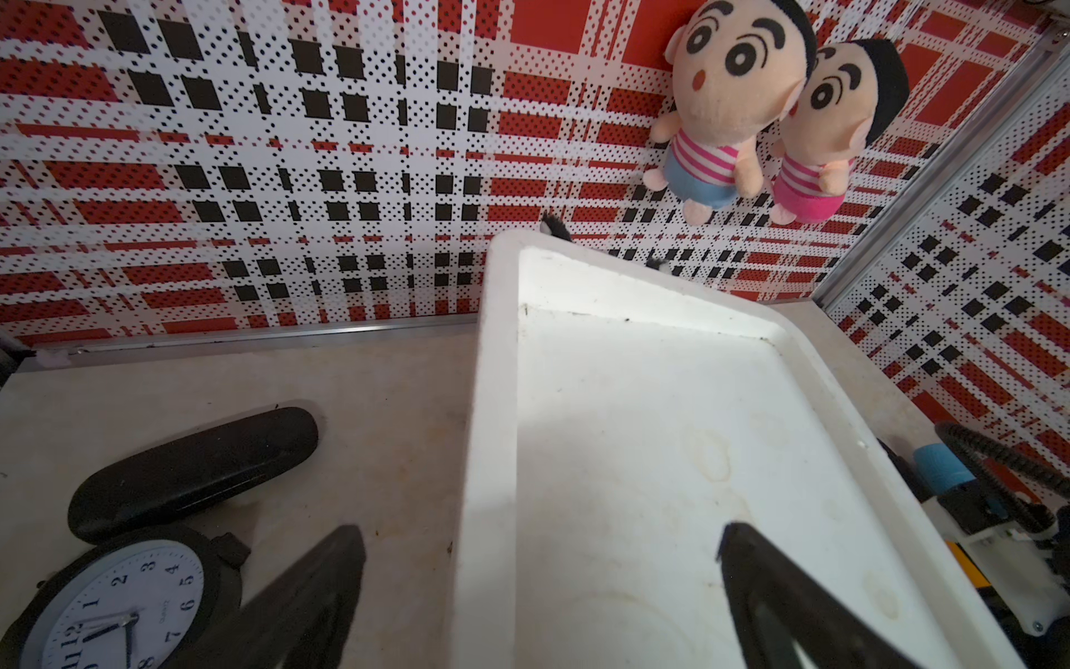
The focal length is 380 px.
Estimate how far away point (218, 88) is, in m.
0.29
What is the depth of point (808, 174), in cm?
40.9
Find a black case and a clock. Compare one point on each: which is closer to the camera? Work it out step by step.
Black case: at (209, 465), depth ~ 29.5 cm
Clock: at (131, 602), depth ~ 23.8 cm
Compare the depths: 23.8 < 29.5
Closer to the camera: clock
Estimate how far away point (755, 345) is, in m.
0.21
